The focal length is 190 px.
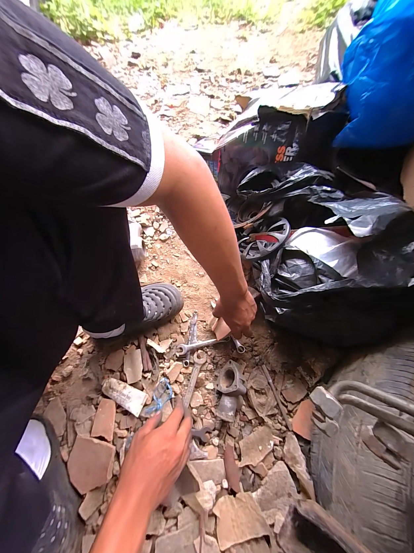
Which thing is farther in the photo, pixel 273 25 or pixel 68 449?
pixel 273 25

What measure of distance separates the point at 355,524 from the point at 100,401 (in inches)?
20.20

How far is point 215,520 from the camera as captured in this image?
369 mm

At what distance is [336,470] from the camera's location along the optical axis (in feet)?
1.060

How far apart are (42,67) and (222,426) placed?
1.892 feet

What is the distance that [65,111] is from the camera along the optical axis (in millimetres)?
104

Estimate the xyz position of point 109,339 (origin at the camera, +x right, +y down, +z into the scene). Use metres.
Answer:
(-0.267, 0.173, 0.522)

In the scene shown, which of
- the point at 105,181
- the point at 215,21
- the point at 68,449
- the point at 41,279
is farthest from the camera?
the point at 215,21

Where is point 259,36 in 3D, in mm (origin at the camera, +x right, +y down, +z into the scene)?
(382, -1744, 1386)

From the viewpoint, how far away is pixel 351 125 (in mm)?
507

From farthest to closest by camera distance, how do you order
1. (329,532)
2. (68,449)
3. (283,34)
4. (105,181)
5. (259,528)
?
(283,34), (68,449), (259,528), (329,532), (105,181)

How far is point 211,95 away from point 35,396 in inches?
56.47

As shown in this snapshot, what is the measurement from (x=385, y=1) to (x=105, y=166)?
78.5cm

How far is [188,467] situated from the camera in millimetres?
380

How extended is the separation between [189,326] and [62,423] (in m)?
0.365

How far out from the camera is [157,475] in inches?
10.87

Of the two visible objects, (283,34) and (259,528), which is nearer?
(259,528)

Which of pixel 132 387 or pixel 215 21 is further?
pixel 215 21

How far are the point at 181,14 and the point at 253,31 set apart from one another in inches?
24.38

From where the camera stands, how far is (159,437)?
0.307 meters

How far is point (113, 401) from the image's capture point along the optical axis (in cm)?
45.4

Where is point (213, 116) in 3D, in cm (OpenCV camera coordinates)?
(3.3, -81.2, 96.7)

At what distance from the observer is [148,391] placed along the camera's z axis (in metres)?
0.457
